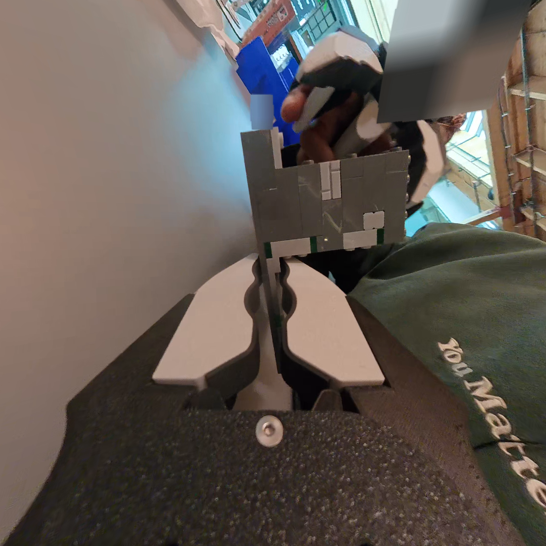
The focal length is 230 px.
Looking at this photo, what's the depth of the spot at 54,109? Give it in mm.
144 millimetres.

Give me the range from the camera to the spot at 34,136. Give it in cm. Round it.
13 centimetres.

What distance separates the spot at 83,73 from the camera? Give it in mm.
172 millimetres.

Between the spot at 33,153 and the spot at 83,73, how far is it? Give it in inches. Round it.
4 inches.

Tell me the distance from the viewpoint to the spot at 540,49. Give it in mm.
3243 millimetres.

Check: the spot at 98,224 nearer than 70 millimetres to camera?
No.

